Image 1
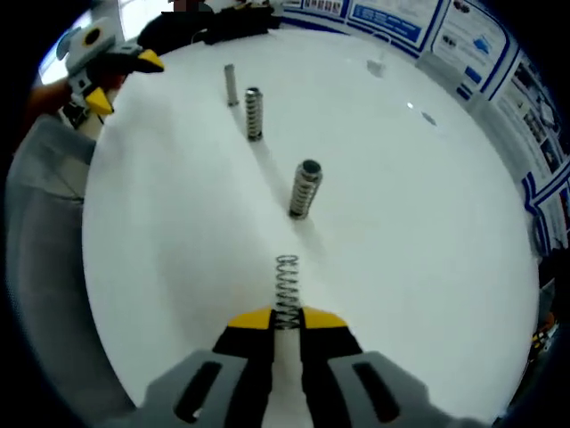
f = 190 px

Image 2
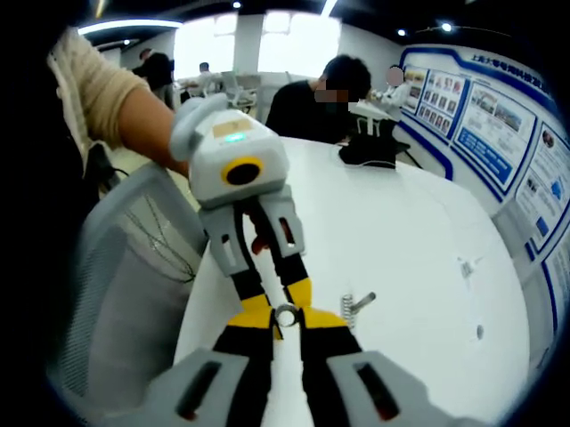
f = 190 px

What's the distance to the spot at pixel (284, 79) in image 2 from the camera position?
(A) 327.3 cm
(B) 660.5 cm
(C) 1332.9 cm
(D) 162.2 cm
A

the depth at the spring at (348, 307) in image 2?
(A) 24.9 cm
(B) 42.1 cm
A

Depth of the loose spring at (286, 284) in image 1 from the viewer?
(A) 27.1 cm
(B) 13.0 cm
B

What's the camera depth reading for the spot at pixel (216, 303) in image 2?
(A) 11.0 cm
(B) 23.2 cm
B

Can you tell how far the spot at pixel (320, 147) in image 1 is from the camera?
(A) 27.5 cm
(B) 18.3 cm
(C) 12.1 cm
B

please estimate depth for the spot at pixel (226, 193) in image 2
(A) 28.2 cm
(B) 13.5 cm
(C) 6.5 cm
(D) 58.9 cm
B

